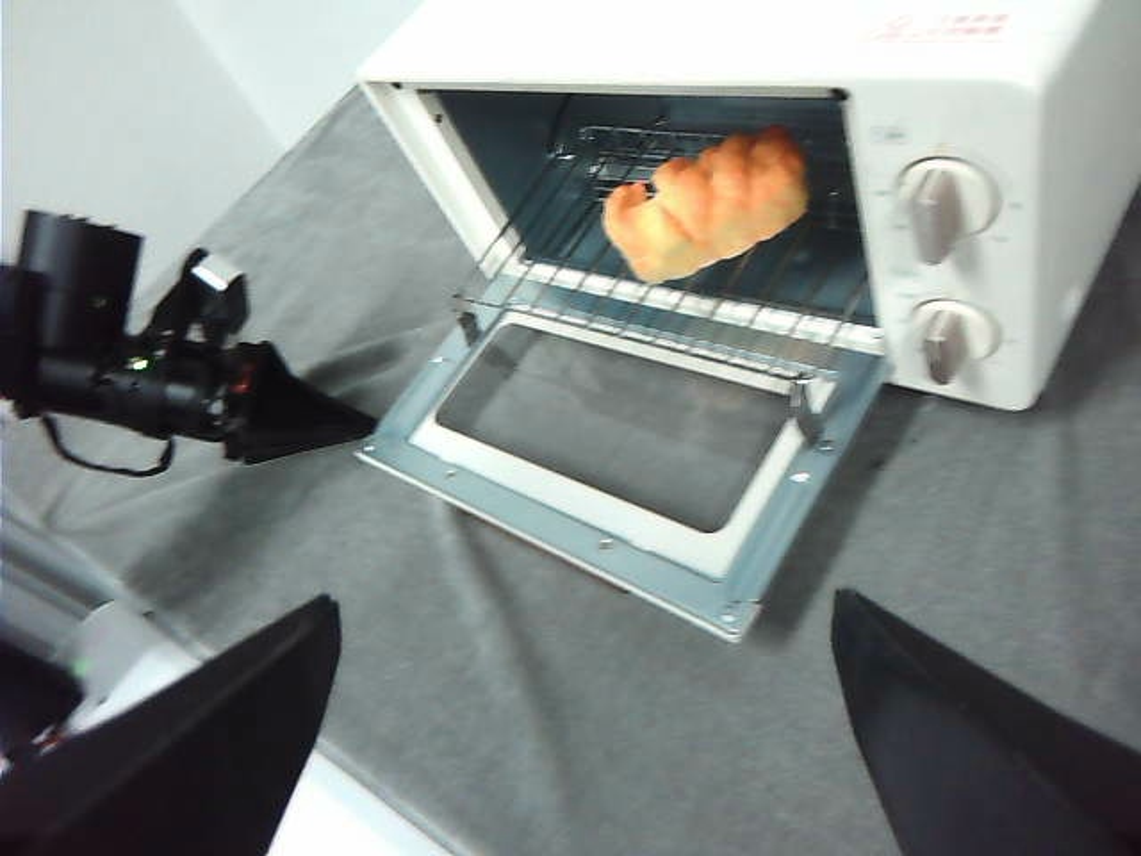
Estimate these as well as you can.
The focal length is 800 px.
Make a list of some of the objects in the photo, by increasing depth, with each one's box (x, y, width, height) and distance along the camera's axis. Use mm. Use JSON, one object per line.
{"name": "white toaster oven", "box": [360, 0, 781, 638], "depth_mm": 282}
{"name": "bread loaf", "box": [603, 127, 205, 157], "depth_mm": 401}

